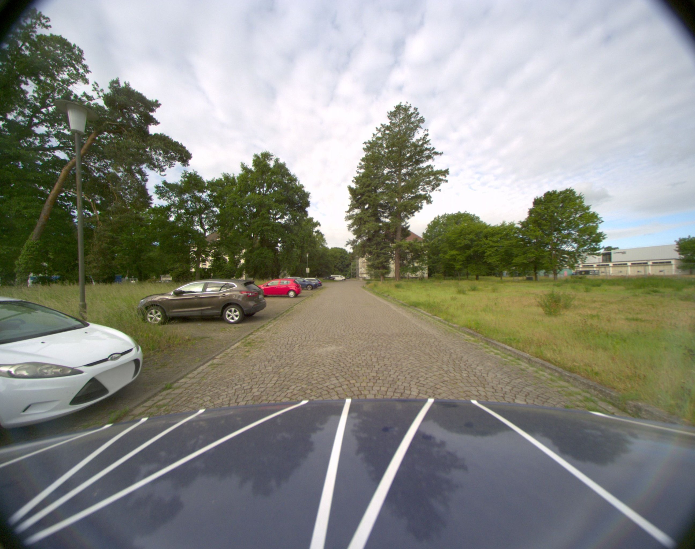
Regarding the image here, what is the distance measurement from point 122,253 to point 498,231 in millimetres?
67255

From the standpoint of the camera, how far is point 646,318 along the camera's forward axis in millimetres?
8299

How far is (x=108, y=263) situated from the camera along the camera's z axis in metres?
22.8

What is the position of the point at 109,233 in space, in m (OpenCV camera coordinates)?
(-21.90, -4.00, 22.34)

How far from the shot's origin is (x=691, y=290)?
16.8m

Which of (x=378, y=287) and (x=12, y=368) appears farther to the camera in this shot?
(x=378, y=287)

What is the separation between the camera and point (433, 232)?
63377mm

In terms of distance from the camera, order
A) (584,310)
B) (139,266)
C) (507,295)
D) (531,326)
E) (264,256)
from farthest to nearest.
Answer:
(139,266) > (264,256) > (507,295) > (584,310) > (531,326)

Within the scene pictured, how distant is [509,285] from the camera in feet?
91.1

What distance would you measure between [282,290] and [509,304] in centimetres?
1483

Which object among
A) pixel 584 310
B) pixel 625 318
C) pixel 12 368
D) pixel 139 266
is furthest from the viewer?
pixel 139 266

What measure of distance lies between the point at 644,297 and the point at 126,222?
39.0 metres

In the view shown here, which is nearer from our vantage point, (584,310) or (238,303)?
(238,303)

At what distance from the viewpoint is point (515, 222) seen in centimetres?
4035

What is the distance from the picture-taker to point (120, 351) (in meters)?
3.54

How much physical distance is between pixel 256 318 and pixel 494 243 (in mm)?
41998

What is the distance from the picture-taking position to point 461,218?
62.6 metres

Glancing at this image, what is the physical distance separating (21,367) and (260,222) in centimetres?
4547

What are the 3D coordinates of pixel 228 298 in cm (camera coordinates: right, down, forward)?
(-417, 74, 846)

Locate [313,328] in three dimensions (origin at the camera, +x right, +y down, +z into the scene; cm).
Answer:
(-116, 166, 790)

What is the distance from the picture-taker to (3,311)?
350 centimetres

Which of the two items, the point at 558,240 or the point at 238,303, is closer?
the point at 238,303

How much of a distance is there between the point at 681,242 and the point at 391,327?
123 m
